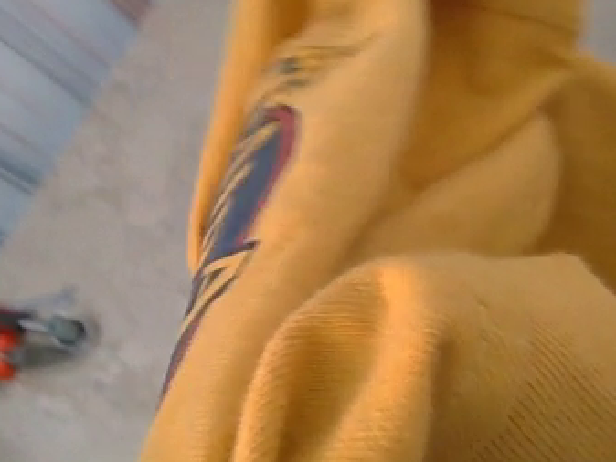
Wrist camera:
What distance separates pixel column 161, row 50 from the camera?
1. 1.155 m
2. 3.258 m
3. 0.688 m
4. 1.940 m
3
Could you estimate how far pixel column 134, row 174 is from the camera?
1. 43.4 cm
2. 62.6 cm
2
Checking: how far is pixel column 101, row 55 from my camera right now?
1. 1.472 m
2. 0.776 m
2
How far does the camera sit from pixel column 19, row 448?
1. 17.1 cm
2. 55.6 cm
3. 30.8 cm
2
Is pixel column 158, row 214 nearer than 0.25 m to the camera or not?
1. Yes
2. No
2
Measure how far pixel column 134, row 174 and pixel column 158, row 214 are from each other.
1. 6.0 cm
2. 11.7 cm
1
